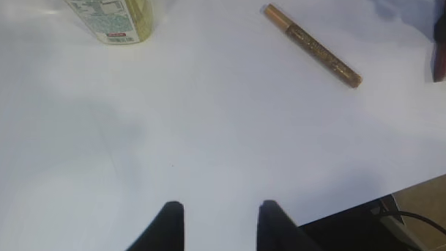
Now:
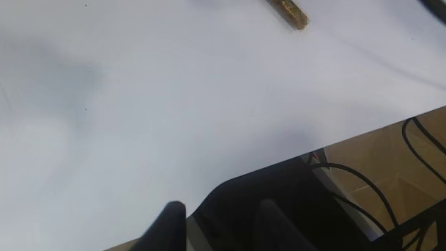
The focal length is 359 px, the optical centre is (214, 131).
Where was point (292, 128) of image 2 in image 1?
[355, 175]
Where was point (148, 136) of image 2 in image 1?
[224, 186]
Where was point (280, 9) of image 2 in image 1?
[335, 73]
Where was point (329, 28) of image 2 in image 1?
[382, 84]
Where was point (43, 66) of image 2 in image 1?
[141, 131]
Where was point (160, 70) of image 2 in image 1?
[232, 130]
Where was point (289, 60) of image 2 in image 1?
[347, 114]
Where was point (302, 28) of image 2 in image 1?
[356, 86]
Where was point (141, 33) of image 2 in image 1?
[217, 100]
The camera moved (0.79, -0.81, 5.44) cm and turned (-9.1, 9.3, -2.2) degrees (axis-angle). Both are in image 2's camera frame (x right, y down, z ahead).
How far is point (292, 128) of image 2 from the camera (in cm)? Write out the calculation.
Match in image 1: (355, 175)
Lens distortion: small
Corrected for the turn = (355, 175) rotated by (9.1, -9.3, 2.2) degrees = (290, 121)
Shift in y = 121 - 128 = -7 px, too small to triangulate
Depth by eye ≈ 36.8 cm
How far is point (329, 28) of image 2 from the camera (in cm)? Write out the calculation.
Match in image 1: (382, 84)
Lens distortion: small
Corrected for the turn = (382, 84) rotated by (9.1, -9.3, 2.2) degrees = (322, 34)
Shift in x = 322 - 329 = -7 px, too small to triangulate
Depth by eye ≈ 36.3 cm
